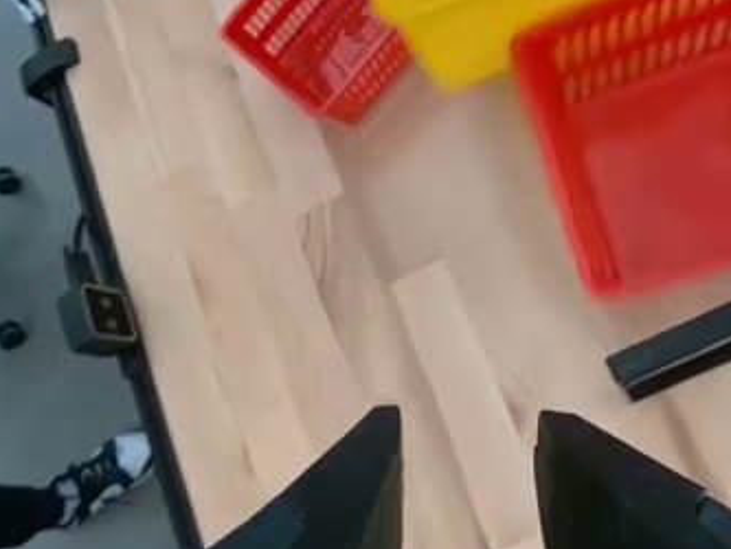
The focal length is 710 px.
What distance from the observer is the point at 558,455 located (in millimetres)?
91

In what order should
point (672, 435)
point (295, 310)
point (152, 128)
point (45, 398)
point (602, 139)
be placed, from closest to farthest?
point (602, 139) → point (672, 435) → point (295, 310) → point (152, 128) → point (45, 398)

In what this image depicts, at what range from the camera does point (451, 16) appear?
30.7 centimetres

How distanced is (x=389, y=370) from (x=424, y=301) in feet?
0.17

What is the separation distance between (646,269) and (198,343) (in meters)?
0.35

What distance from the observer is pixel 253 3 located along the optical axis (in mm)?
527

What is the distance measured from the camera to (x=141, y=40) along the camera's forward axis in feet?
2.07

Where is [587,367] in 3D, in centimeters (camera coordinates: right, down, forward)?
(13.9, 5.9, 43.8)

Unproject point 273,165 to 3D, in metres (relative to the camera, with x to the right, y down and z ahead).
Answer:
(-0.069, -0.082, 0.555)

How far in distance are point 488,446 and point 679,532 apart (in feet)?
1.31

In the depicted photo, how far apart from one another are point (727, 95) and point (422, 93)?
0.25 meters

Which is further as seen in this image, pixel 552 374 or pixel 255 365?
pixel 255 365

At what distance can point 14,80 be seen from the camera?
1891 millimetres

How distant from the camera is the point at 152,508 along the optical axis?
56.73 inches

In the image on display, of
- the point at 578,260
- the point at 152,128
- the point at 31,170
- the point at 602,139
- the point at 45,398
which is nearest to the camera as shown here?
the point at 578,260

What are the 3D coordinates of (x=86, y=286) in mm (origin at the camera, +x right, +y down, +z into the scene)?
(-204, 10, 537)

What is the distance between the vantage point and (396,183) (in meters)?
0.51

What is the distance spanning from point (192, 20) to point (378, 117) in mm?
201

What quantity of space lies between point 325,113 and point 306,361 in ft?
0.56

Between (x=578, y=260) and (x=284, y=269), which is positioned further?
(x=284, y=269)

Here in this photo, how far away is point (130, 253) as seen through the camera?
589mm

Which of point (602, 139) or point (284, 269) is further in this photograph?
point (284, 269)

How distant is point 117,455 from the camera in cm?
147.7
